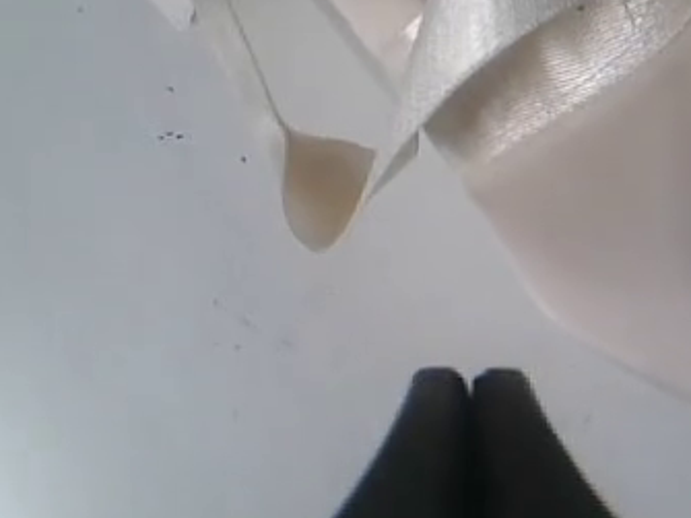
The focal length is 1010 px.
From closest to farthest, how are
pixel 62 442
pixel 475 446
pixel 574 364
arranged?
pixel 475 446
pixel 574 364
pixel 62 442

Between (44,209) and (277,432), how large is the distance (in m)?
0.117

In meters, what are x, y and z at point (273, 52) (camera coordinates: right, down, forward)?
(-0.023, -0.065, 0.320)

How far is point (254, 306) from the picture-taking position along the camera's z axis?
1.166ft

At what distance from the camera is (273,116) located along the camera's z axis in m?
0.323

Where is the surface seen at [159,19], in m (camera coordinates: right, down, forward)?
(-0.062, -0.080, 0.344)

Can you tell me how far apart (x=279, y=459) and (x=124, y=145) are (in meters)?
0.121

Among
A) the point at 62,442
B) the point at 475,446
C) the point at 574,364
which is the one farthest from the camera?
the point at 62,442

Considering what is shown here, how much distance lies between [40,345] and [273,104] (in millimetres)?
141

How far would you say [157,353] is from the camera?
0.376 m

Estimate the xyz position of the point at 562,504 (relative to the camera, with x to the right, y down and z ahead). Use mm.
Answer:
(18, 21, 87)

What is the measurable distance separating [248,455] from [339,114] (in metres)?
0.128

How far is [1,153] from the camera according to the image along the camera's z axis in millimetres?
384

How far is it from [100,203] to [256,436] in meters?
0.099

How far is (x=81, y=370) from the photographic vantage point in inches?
15.39

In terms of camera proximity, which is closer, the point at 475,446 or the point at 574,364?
the point at 475,446

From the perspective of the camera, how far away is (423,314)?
13.01 inches

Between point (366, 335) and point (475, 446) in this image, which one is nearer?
point (475, 446)

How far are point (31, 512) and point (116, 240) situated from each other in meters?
0.117

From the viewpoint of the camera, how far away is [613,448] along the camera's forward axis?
317 mm

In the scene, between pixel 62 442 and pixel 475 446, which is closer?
pixel 475 446

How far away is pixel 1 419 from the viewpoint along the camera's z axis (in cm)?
41.2

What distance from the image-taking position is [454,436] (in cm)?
9.9
